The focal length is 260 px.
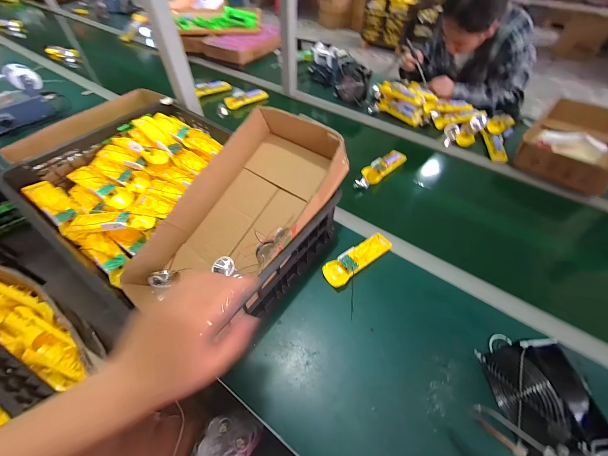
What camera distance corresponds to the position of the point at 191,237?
1.723 feet

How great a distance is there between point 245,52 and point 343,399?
1.294 metres

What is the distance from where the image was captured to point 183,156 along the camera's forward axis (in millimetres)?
622

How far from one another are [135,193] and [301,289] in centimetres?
43.0

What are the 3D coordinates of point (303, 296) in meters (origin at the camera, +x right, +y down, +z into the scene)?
(0.000, 0.134, 0.512)

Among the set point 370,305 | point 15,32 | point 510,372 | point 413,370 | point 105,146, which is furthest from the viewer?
point 15,32

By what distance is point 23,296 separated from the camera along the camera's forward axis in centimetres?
52.6

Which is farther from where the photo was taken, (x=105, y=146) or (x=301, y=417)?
(x=105, y=146)

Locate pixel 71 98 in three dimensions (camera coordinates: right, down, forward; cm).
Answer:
(-84.3, -46.9, 95.0)

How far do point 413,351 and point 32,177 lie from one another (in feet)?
2.763

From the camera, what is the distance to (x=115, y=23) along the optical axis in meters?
1.593

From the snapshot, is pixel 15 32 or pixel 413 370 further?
pixel 15 32

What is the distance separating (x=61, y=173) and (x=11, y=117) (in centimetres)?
44.8

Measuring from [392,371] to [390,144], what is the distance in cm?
82.9

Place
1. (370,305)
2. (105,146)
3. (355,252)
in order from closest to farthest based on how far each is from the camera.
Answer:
(370,305) → (355,252) → (105,146)

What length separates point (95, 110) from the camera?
0.785 metres

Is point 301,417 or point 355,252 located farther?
point 355,252

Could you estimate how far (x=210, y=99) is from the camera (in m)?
1.023

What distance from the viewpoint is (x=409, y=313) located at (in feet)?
1.596

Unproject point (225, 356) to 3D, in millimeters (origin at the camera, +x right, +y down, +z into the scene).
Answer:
(-73, 118, 241)

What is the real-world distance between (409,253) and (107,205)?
0.667m

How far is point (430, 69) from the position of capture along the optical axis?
115.8cm

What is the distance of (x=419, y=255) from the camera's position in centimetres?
57.8
